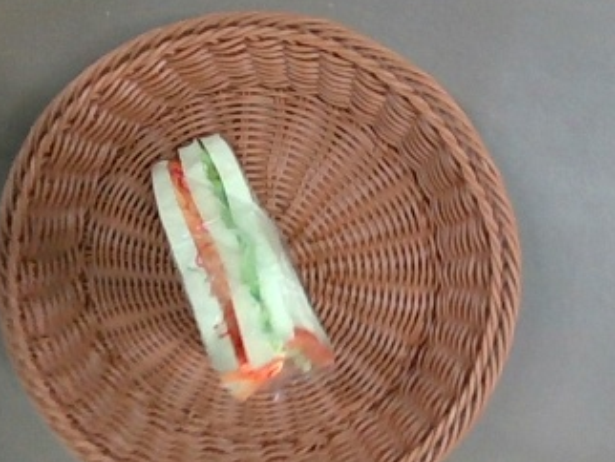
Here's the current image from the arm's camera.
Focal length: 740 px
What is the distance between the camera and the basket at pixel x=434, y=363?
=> 43.5cm
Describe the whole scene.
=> A round, brown woven basket sits on a plain grey surface, seen from above. A single wrapped sandwich with white bread and green and reddish-orange fillings lies inside it, and the rest of the basket is empty.
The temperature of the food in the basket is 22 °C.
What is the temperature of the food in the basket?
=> 22 °C
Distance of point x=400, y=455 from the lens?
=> 41.9cm
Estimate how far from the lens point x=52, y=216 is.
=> 42.9cm
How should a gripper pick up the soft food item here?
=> Gently, without squeezing it.
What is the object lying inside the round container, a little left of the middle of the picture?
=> It is a sandwich in clear wrapping.
